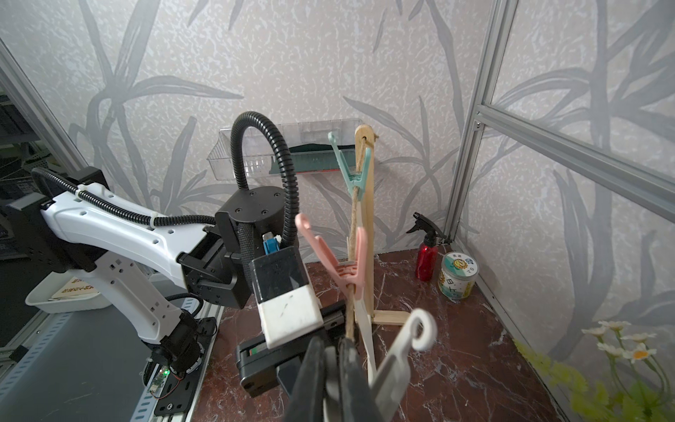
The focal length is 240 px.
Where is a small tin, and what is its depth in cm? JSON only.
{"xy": [458, 274], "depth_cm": 58.3}
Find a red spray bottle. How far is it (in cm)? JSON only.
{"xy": [427, 252], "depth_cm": 62.6}
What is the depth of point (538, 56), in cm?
44.4
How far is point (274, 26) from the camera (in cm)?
48.8
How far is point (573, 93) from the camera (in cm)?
39.3
